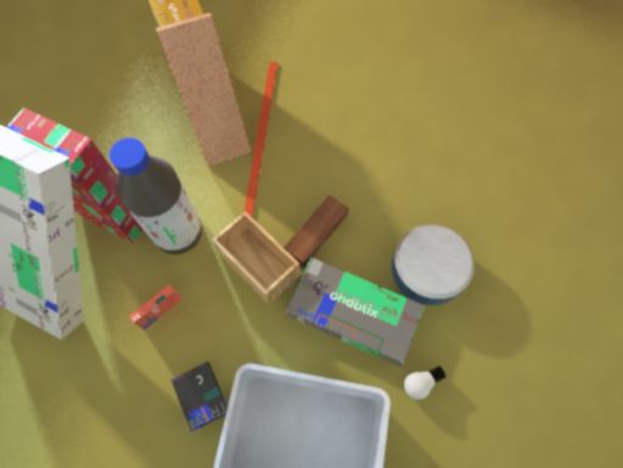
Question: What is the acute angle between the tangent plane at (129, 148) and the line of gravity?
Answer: Approximately 90 deg

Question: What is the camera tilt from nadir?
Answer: Approximately 23 deg

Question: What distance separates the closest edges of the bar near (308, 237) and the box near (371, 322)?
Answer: Approximately 0.4 centimeters

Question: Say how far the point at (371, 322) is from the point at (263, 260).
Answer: Approximately 14.0 centimeters

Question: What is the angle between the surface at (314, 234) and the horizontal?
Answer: Approximately 1 deg

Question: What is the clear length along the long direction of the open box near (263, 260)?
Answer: Approximately 7.9 centimeters

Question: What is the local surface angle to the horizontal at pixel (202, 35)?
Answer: Approximately 67 deg

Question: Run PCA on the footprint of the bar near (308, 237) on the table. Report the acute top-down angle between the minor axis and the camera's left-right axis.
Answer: Approximately 39 deg

